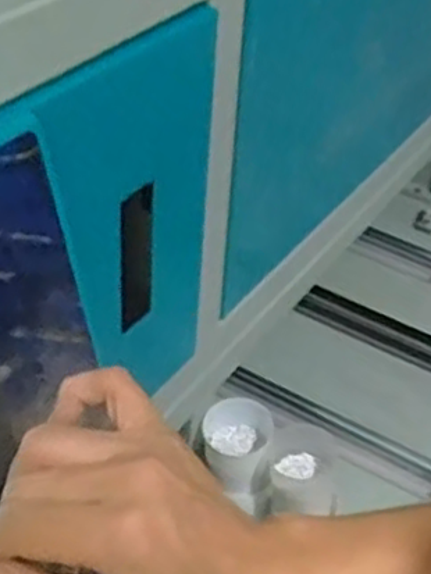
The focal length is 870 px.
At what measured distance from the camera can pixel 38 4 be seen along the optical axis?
415 millimetres

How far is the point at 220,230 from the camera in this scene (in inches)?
26.03

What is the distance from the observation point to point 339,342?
3.521ft

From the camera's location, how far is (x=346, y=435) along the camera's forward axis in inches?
37.20

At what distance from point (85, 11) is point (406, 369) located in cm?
71.8

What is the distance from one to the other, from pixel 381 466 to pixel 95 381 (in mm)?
638

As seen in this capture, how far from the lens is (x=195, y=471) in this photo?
34.6 centimetres

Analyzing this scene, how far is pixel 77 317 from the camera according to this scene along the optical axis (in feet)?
1.51

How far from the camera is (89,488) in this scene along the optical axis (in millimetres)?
318

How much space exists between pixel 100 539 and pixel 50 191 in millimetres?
186

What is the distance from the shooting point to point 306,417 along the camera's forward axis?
3.141ft

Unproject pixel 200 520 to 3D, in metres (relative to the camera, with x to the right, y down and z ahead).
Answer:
(-0.005, 0.088, 0.326)

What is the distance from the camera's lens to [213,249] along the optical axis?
0.67m

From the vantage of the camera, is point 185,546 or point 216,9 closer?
point 185,546

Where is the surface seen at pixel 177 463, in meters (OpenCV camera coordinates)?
(-0.015, 0.069, 0.340)

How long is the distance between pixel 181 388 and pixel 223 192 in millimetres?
194

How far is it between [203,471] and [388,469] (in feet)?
2.02

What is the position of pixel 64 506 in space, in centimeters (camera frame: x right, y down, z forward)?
(-5.4, 7.9, 31.4)

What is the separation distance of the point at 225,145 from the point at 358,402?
52.8cm
